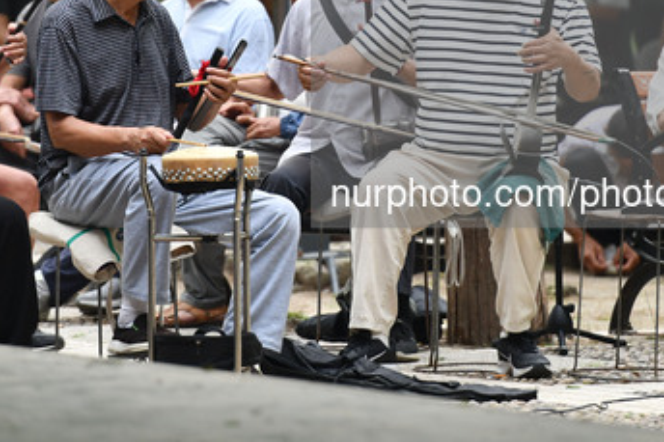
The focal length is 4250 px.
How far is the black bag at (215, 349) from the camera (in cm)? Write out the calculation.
Opposite edges: (153, 349), (262, 351)
Physical size ≈ 35.5 cm
Apparent size = √((262 − 153)² + (351 − 349)²) = 109 px
Distance from the camera = focal length × physical size / apparent size = 4250 × 35.5 / 109 = 1384.2 cm
